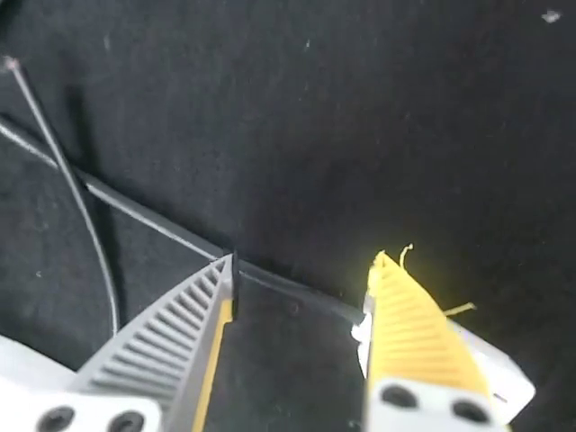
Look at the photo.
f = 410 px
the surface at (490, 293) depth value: 13.4 centimeters
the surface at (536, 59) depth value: 11.7 centimeters
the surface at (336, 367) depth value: 14.0 centimeters
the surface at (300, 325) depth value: 13.6 centimeters
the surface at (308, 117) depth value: 11.9 centimeters
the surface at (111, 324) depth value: 13.3 centimeters
